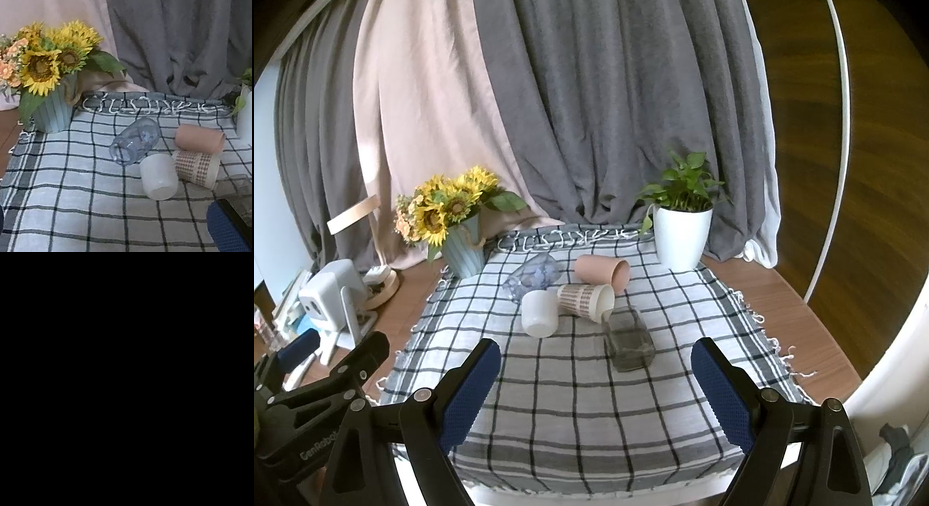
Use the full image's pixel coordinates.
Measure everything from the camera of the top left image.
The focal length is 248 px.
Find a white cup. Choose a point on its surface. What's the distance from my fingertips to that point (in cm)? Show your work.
Where the fingertips would meet: at (104, 195), depth ≈ 13.1 cm
White cup: at (159, 178), depth ≈ 40.7 cm
Forward = object depth - fingertip depth = 40.7 - 13.1 = 27.6 cm
Right of the fingertips ≈ 9.2 cm
Down from the fingertips ≈ 4.6 cm
Straight-line distance = sqrt(forward^2 + right^2 + down^2) = sqrt(27.6^2 + 9.2^2 + 4.6^2) = 29.5 cm
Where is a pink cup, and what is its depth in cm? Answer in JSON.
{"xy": [199, 138], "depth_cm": 50.9}
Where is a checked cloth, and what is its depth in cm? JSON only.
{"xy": [92, 240], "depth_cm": 35.5}
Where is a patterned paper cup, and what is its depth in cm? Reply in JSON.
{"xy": [196, 166], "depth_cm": 43.6}
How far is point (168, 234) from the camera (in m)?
0.364
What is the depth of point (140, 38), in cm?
63.1
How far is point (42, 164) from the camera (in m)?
0.511
